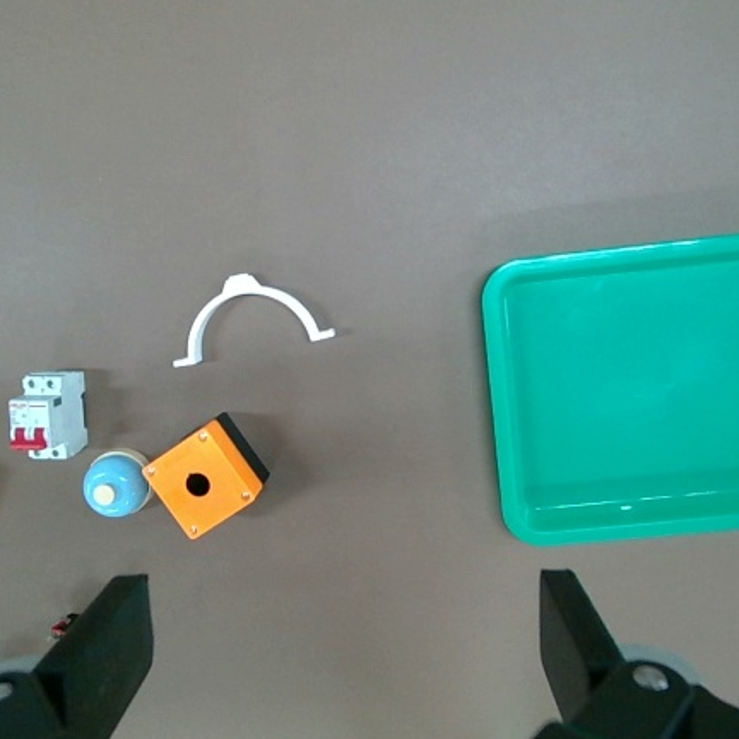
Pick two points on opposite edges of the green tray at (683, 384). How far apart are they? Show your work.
True size ≈ 26.2 cm
Opposite edges: (674, 242), (700, 530)
Apparent size = √((700 − 674)² + (530 − 242)²) = 289 px
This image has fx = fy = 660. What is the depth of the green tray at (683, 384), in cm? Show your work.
Distance = focal length × true size ÷ apparent size = 660 × 26.2 ÷ 289 = 59.8 cm
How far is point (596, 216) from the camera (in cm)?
59.1
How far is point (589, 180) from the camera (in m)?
0.586
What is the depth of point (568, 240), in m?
0.595
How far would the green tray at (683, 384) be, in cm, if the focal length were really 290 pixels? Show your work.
Distance = focal length × true size ÷ apparent size = 290 × 26.2 ÷ 289 = 26.3 cm
